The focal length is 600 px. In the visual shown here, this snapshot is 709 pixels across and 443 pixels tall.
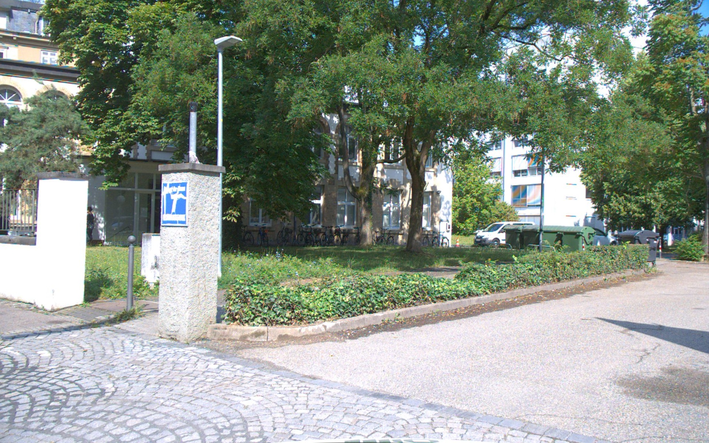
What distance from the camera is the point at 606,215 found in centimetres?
4437

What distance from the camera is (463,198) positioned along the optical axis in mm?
50745

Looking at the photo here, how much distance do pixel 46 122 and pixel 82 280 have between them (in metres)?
14.2

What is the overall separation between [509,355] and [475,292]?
4442mm

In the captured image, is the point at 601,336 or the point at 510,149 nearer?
the point at 601,336

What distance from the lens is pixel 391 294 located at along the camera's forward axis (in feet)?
29.2

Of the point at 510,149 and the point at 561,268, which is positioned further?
the point at 510,149

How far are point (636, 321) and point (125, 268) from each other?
32.2 ft

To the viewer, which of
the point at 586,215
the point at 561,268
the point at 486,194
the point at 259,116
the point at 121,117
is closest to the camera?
the point at 561,268

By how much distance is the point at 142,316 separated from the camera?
8144 millimetres

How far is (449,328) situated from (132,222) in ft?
79.9

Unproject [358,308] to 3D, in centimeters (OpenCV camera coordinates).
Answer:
(-3, 118, 818)

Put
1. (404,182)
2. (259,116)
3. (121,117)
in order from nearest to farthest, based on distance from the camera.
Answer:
1. (259,116)
2. (121,117)
3. (404,182)

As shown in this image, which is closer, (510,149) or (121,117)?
(121,117)

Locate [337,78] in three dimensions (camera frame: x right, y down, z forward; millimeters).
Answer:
(-485, -2844, 12793)

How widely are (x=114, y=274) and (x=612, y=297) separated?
32.8ft

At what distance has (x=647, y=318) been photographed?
9.97 meters

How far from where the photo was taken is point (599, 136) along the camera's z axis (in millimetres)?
16350

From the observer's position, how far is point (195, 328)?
7.14 meters

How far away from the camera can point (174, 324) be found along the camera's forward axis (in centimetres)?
730

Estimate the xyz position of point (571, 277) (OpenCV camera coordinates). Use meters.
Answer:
(5.33, 1.42, 15.06)

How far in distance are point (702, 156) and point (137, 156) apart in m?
26.2

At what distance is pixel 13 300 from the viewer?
30.2 ft
